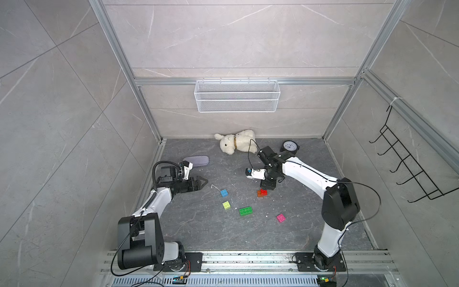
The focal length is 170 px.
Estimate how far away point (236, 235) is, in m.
0.828
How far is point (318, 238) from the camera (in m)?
0.822
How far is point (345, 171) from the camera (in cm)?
109.1
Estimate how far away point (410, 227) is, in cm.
68.0
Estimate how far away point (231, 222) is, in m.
0.864
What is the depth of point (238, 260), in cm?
76.6
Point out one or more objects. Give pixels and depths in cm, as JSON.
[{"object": "aluminium base rail", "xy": [383, 262], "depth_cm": 76.6}, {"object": "black round clock", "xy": [290, 148], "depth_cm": 113.4}, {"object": "white vented cable tray", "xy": [119, 282], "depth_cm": 71.2}, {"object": "lime lego brick", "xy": [226, 205], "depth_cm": 90.1}]
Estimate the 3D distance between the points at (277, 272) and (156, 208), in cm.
58.3
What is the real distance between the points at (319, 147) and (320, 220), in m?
0.513
